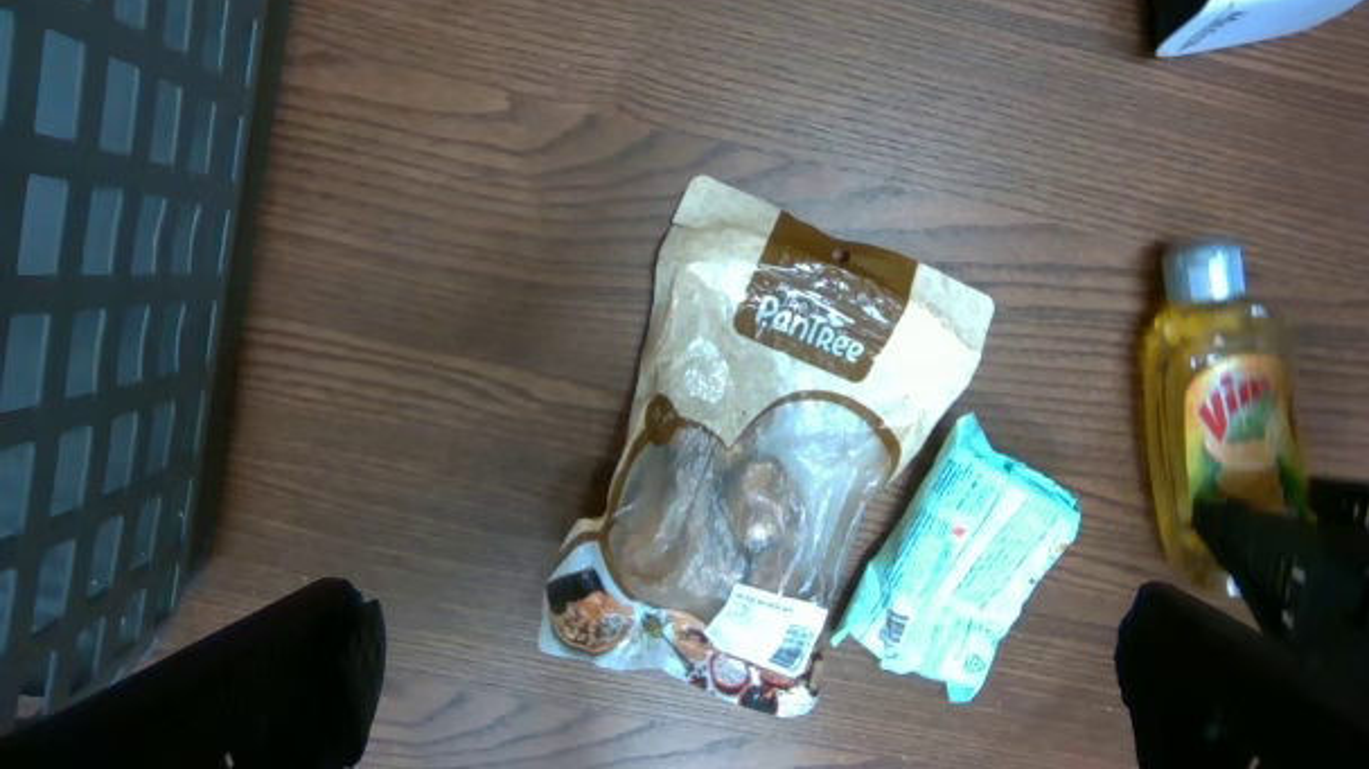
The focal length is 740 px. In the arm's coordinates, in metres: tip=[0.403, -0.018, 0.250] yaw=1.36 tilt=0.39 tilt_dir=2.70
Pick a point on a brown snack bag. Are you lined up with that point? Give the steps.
Brown snack bag: at (815, 337)
Spot straight below the gripper: (677, 401)
Error right in the image ≈ 0.064 m
Error up in the image ≈ 0.028 m
Image right, in the arm's axes = (cos(yaw), sin(yaw)) = (cos(1.36), sin(1.36)) = (0.209, 0.978)
Image up, in the arm's axes = (-sin(yaw), cos(yaw)) = (-0.978, 0.209)
Move = error right * image right + error up * image up = 0.064 * (0.209, 0.978) + 0.028 * (-0.978, 0.209) = (-0.014, 0.068) m
New position = tip + move = (0.403, -0.018) + (-0.014, 0.068) = (0.389, 0.050) m
Distance to move = sqrt((-0.014)^2 + 0.068^2) = 0.069 m
Lined up (within 0.02 m)? 0.069 >= 0.02, so no
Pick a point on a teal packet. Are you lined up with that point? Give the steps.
Teal packet: at (979, 540)
Spot straight below the gripper: (677, 401)
Error right in the image ≈ 0.141 m
Error up in the image ≈ -0.065 m
Image right, in the arm's axes = (cos(yaw), sin(yaw)) = (cos(1.36), sin(1.36)) = (0.209, 0.978)
Image up, in the arm's axes = (-sin(yaw), cos(yaw)) = (-0.978, 0.209)
Move = error right * image right + error up * image up = 0.141 * (0.209, 0.978) + (-0.065) * (-0.978, 0.209) = (0.093, 0.124) m
New position = tip + move = (0.403, -0.018) + (0.093, 0.124) = (0.496, 0.106) m
Distance to move = sqrt(0.093^2 + 0.124^2) = 0.155 m
Lined up (within 0.02 m)? 0.155 >= 0.02, so no
